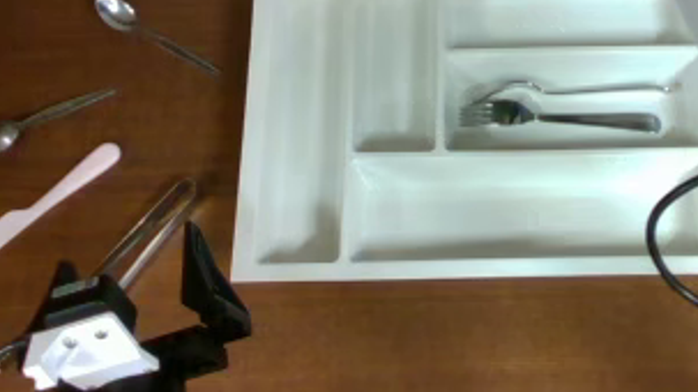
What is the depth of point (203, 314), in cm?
71.2
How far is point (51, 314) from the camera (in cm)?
72.4
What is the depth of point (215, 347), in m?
0.728
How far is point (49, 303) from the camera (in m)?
0.730
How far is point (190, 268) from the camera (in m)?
0.715
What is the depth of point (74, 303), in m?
0.758
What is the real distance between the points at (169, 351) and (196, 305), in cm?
3.4
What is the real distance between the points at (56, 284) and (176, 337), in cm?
11.4
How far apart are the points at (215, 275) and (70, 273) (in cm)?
11.0
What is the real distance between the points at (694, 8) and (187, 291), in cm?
37.7
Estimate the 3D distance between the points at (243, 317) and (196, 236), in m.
0.068
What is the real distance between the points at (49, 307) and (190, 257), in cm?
10.4
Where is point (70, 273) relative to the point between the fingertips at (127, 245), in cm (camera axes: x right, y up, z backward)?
-4.3, -2.0, -0.3
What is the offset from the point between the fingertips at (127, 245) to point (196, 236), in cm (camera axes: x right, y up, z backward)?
5.3, 0.8, 0.9
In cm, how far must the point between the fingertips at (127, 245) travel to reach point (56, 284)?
5.4
